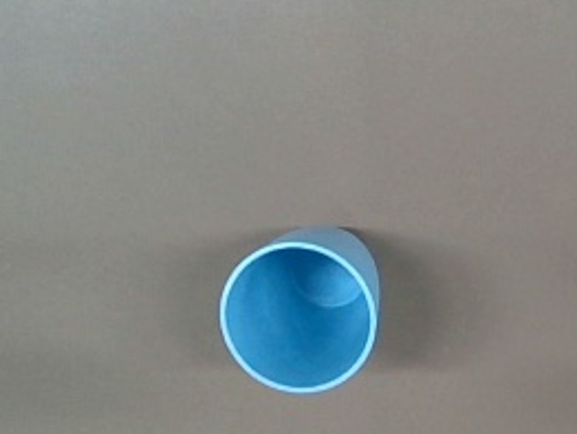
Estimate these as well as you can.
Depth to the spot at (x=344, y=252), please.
~46.4 cm.

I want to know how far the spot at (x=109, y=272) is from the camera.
~55.4 cm.

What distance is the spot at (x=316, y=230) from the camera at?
~50.4 cm.

